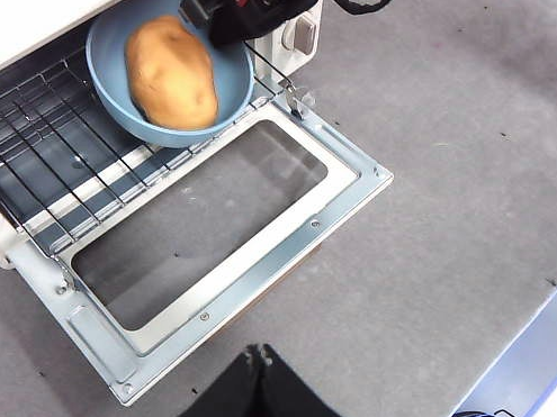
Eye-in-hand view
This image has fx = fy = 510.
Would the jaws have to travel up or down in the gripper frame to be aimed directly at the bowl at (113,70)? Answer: Up.
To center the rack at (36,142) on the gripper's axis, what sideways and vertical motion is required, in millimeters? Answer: Left by 210 mm and up by 5 mm.
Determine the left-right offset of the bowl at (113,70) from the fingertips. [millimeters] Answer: Left by 118 mm.
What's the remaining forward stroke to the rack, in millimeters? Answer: Around 389 mm.
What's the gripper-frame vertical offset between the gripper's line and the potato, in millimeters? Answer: Up by 67 mm.
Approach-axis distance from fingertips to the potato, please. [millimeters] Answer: Around 309 mm.
